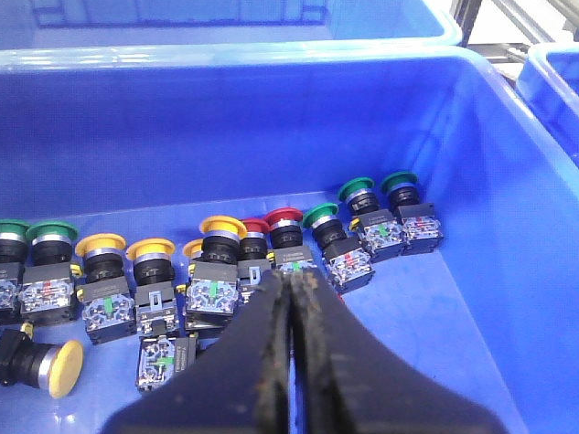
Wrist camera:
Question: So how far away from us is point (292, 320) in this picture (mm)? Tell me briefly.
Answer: Around 110 millimeters.

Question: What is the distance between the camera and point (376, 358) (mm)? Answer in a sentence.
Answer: The depth is 72 millimeters.

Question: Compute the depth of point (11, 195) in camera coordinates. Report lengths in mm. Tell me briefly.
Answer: About 367 millimeters.

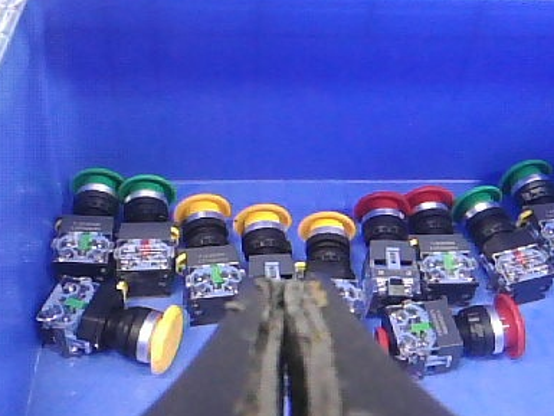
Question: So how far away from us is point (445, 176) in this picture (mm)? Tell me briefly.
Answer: Around 532 millimeters.

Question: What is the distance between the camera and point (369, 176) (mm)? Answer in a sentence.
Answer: The depth is 526 millimeters.

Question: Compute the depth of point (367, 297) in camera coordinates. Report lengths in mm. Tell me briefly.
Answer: About 438 millimeters.

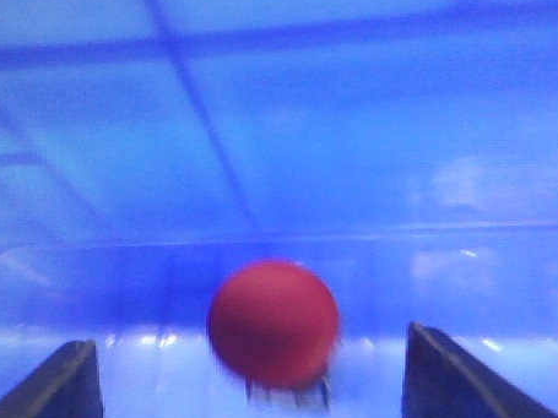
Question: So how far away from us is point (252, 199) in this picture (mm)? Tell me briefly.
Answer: Around 237 millimeters.

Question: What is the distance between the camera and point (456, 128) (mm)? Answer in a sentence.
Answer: The depth is 190 millimeters.

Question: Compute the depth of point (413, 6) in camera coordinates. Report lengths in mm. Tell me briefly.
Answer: About 145 millimeters.

